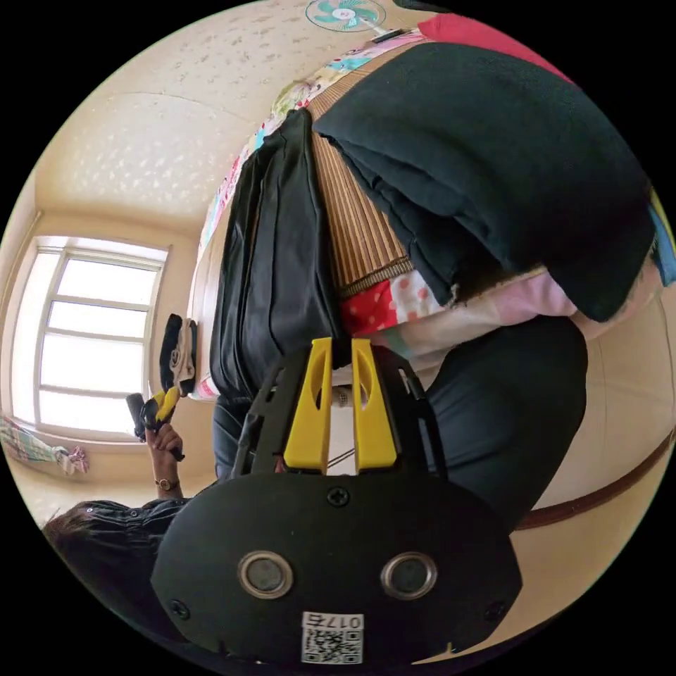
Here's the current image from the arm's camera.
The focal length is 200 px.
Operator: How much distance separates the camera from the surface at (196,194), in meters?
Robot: approximately 1.139m
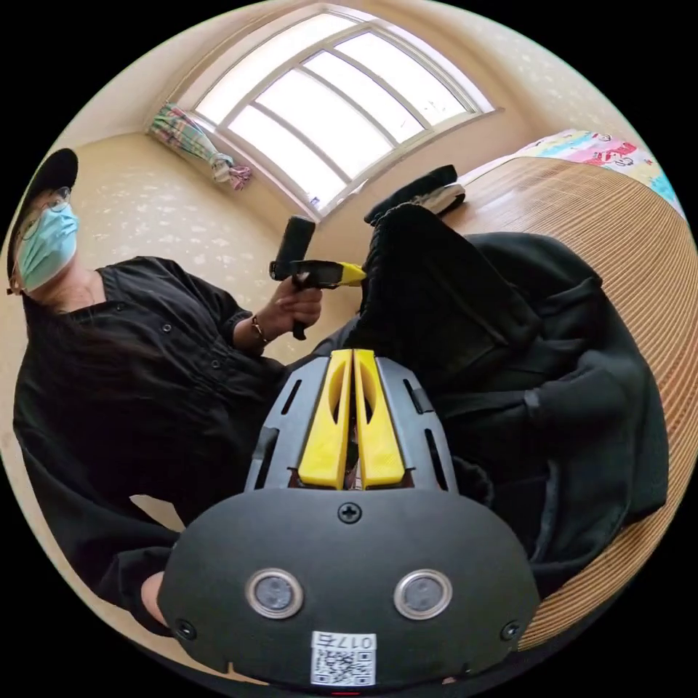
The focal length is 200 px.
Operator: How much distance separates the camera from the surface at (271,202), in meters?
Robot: approximately 1.321m
